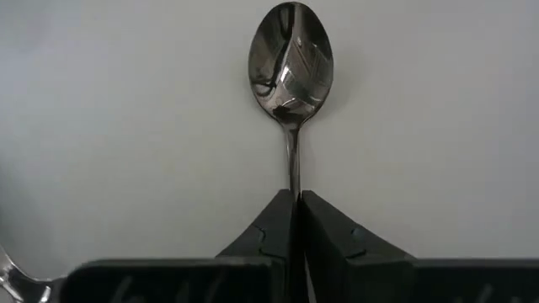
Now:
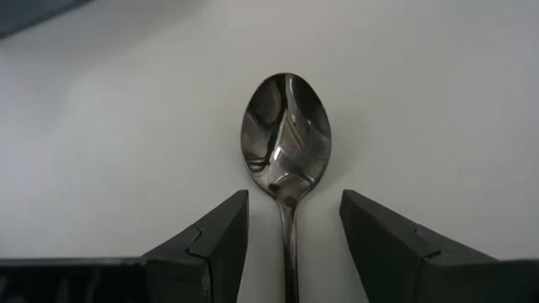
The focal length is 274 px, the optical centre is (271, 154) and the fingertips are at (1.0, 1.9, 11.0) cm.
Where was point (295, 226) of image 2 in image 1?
[298, 149]
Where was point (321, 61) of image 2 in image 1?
out of view
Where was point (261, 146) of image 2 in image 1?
[269, 65]
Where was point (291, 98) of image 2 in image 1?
[299, 22]
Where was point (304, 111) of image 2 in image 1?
[310, 35]
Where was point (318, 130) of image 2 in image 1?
[323, 54]
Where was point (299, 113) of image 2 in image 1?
[305, 36]
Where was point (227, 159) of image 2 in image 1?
[232, 82]
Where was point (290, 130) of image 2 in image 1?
[297, 51]
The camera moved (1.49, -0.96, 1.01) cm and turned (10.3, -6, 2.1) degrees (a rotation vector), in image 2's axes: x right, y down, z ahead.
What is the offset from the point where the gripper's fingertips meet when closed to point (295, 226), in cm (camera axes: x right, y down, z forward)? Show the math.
In image 1: (298, 149)
Lens distortion: small
With the camera's turn undone = (298, 149) rotated by (-10.3, 6, -2.1) degrees = (329, 197)
Parallax in x = 329 − 295 = 34 px
Pixels from centre = 329 − 271 = 58 px
Depth = (focal length × move right − pixels from centre × move ahead) / parallax = (274 × 1.49 − 58 × 1.01) / 34 = (408.26 − 58.58) / 34 = 349.68 / 34 = 10.3 cm
Right of the camera = (x − centre x) × depth / focal length = (295 − 271) × 10.3 / 274 = 0.9 cm
Down from the camera = (y − centre y) × depth / focal length = (226 − 154) × 10.3 / 274 = 2.7 cm
Offset = (right, down, depth) − fingertips = (0.9, 2.7, 10.3) − (1.0, 1.9, 11.0) = (-0.1, 0.8, -0.7) cm
Would the fingertips close on that exact spot? yes
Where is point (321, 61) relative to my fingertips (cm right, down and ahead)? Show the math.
In image 1: out of view, so can't triangulate
Depth by eye ≈ 15.2 cm
Right of the camera = (x − centre x) × depth / focal length = (321 − 271) × 15.2 / 274 = 2.8 cm
Down from the camera = (y − centre y) × depth / focal length = (61 − 154) × 15.2 / 274 = -5.2 cm
Offset = (right, down, depth) − fingertips = (2.8, -5.2, 15.2) − (1.0, 1.9, 11.0) = (1.8, -7.1, 4.2) cm
Would the fingertips close on that exact spot? no
